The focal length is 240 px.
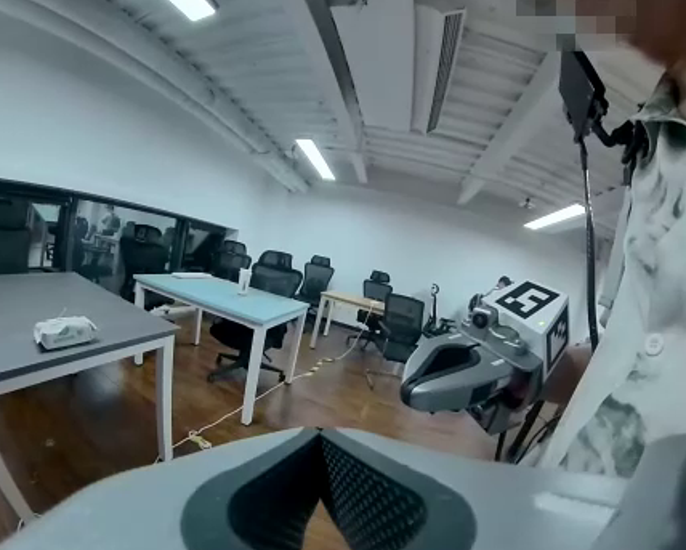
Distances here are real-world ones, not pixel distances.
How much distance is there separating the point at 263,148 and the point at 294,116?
556mm

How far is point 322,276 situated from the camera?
12.672 feet

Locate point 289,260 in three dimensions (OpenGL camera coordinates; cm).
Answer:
(-45.0, 12.8, -202.0)

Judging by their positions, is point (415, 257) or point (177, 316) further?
point (415, 257)

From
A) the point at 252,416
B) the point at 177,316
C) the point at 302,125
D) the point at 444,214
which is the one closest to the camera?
the point at 252,416

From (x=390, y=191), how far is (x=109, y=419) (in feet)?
14.466

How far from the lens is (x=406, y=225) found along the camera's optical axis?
398.3cm

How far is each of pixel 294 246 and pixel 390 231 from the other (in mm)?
1671

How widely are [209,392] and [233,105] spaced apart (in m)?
3.030

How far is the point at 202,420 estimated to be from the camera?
1132 millimetres

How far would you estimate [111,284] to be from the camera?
1890 mm

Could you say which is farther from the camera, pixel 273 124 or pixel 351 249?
pixel 351 249

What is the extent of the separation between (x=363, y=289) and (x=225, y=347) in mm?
2198

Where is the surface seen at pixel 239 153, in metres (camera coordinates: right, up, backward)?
(-1.513, 1.909, -3.375)

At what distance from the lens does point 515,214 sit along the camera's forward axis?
366.2 centimetres

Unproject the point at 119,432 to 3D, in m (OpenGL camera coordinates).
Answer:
(-1.171, -0.794, -0.781)

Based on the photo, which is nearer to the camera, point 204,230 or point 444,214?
point 204,230

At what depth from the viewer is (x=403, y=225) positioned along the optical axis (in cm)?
399.3

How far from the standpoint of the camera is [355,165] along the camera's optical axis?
3.482 meters

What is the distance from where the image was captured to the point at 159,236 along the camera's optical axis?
5.789 feet

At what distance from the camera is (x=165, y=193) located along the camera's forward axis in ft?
7.468

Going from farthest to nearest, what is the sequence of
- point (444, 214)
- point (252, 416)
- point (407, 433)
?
1. point (444, 214)
2. point (407, 433)
3. point (252, 416)

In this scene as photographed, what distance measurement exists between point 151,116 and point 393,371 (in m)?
3.882
